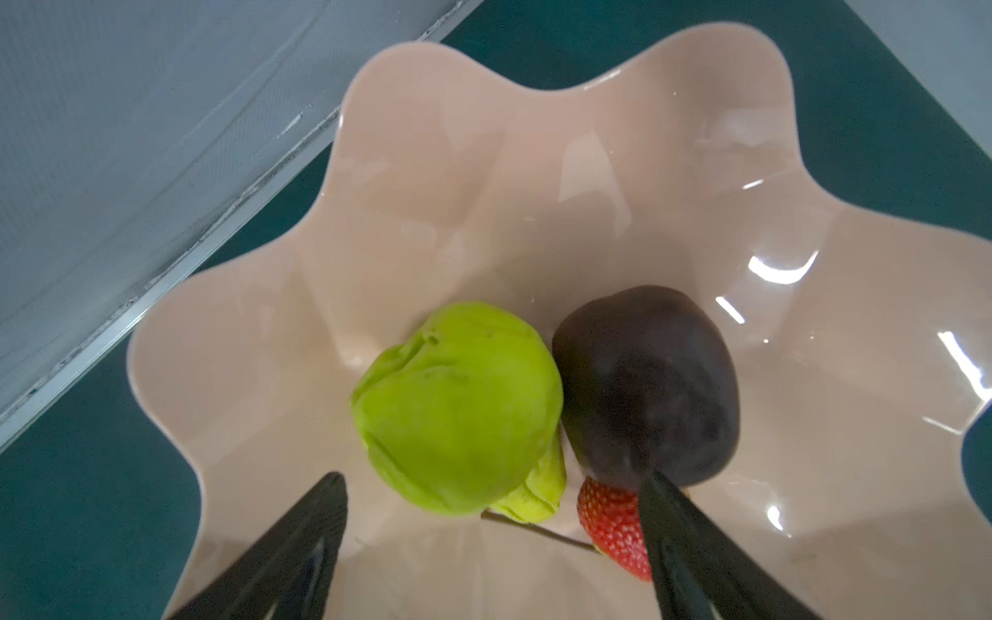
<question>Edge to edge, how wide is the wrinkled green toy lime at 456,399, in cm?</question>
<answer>Maybe 5.8 cm.</answer>
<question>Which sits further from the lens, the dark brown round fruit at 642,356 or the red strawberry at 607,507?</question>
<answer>It would be the red strawberry.</answer>
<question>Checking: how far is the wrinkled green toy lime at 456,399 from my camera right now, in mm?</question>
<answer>Roughly 91 mm from the viewpoint.</answer>
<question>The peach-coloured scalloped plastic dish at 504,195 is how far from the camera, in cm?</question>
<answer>13.2 cm, roughly.</answer>
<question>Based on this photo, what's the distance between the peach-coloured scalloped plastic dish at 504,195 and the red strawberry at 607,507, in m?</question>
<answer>I'd say 0.113 m.</answer>
